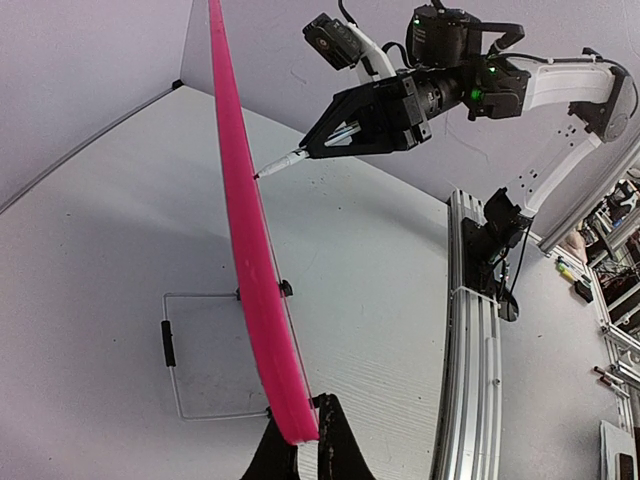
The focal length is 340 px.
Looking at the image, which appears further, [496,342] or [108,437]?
[496,342]

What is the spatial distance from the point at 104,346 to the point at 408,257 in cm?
49.5

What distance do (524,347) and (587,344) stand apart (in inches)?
10.49

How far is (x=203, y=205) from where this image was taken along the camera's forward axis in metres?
0.519

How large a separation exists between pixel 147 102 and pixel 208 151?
24.3 cm

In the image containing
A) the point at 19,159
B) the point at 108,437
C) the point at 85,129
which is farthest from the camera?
the point at 85,129

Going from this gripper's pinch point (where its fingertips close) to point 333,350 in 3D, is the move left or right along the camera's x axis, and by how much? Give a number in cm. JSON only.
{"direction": "right", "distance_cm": 2.8}

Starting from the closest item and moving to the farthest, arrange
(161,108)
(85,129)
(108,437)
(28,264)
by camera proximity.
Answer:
1. (108,437)
2. (28,264)
3. (85,129)
4. (161,108)

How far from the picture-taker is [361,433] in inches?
14.10

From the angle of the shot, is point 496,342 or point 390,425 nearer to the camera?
point 390,425

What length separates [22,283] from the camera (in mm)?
328

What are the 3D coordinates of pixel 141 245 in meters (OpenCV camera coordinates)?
(-0.237, 0.016, 0.434)

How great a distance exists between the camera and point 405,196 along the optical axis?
0.716m

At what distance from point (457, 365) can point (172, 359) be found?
0.398m

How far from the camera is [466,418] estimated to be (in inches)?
15.61

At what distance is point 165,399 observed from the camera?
1.042 ft

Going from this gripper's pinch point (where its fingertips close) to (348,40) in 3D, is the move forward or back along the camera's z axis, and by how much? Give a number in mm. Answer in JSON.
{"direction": "forward", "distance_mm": 177}

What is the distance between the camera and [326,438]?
6.8cm

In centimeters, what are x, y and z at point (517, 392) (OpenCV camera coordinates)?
(34.2, 26.3, 45.2)

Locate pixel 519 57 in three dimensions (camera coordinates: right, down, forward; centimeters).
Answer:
(25.6, -21.7, 32.7)

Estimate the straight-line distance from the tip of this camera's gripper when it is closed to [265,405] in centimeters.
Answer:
29.9

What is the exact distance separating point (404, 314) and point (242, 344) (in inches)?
9.90

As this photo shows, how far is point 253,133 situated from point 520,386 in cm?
70.2

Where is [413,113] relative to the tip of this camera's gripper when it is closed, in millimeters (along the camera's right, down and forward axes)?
(89, -157, 184)

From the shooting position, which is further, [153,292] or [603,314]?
[603,314]

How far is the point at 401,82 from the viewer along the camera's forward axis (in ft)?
0.879

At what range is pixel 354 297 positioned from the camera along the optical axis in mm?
494
